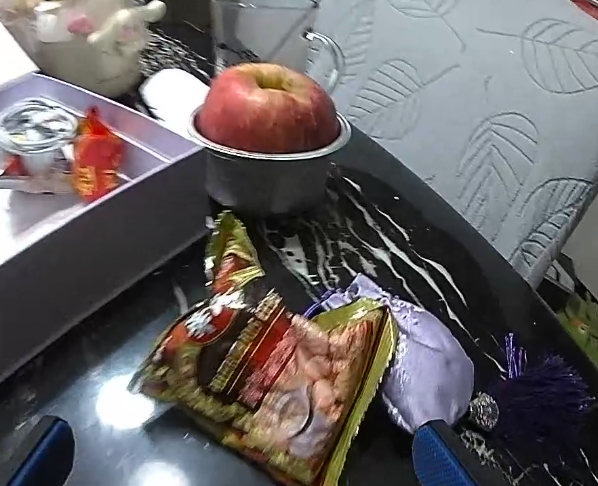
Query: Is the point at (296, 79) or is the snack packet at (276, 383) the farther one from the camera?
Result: point at (296, 79)
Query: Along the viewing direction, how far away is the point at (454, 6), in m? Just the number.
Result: 0.401
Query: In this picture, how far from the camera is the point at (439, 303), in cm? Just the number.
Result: 22.9
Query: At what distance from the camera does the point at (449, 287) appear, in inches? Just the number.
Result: 9.5
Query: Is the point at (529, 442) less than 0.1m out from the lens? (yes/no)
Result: No.
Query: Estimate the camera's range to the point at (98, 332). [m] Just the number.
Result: 0.182
